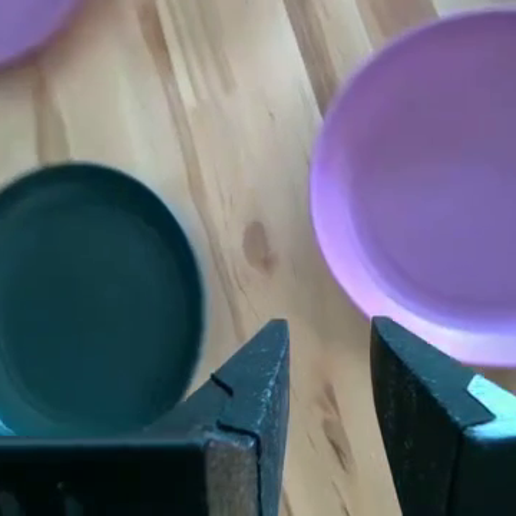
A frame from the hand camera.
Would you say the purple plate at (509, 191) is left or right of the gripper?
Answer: right
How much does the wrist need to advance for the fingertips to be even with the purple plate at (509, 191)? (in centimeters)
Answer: 17.1 cm
